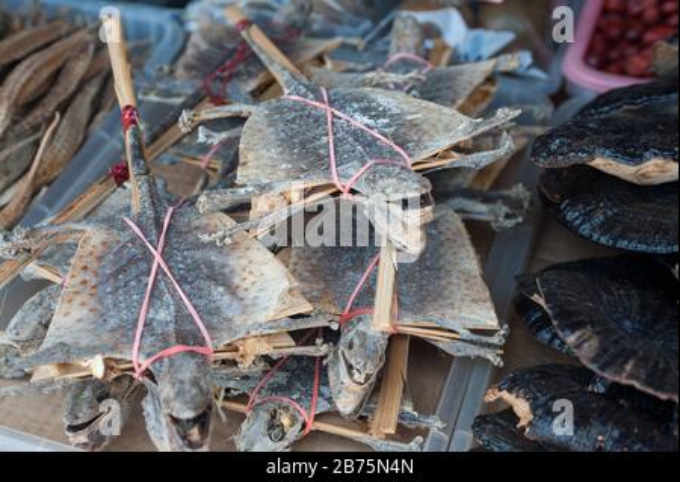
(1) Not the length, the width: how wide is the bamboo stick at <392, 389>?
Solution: 1.0 cm.
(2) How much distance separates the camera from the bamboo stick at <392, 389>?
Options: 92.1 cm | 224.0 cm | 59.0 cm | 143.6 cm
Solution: 59.0 cm
